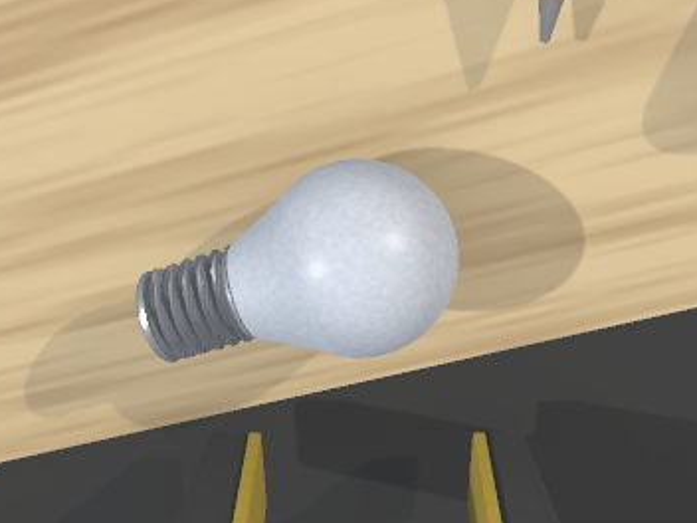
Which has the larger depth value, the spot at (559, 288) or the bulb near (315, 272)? spot at (559, 288)
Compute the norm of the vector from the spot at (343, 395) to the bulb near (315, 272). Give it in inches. 1.7
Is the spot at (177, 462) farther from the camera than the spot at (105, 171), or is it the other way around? spot at (177, 462)
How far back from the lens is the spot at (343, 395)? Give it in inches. 4.9
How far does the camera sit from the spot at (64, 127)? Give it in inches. 4.1
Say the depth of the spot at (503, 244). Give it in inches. 4.3
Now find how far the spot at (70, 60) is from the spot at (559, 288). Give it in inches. 2.7
